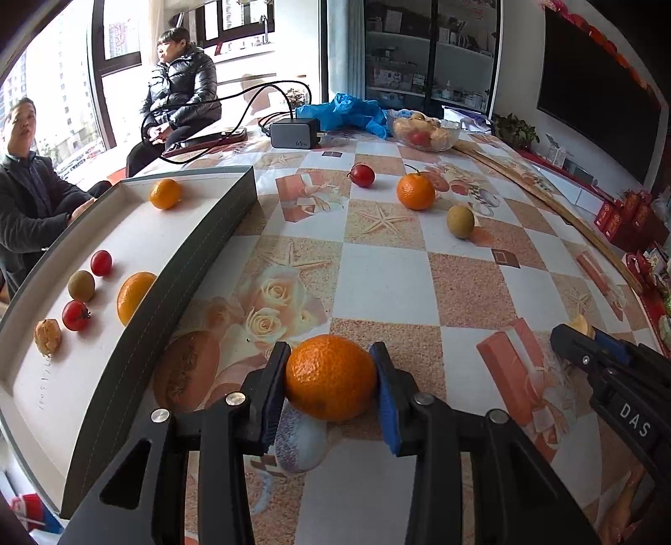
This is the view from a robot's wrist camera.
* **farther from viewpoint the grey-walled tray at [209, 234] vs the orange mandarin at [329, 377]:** The grey-walled tray
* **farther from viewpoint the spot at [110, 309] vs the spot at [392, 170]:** The spot at [392, 170]
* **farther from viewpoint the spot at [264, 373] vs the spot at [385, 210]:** The spot at [385, 210]
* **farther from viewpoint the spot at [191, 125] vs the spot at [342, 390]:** The spot at [191, 125]
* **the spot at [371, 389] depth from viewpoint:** 9.2 centimetres
